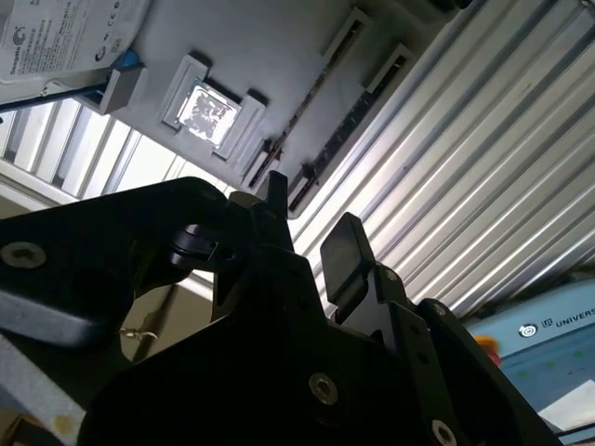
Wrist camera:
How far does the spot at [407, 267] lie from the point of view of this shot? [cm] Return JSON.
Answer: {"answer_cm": 35.0}
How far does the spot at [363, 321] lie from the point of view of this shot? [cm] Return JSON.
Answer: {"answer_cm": 10.7}
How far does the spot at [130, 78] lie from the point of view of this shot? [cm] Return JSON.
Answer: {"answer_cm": 24.9}
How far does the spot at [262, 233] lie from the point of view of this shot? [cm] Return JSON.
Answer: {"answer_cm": 10.5}
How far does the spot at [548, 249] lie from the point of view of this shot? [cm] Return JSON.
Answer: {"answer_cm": 33.9}
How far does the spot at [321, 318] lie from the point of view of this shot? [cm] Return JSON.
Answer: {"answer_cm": 7.8}
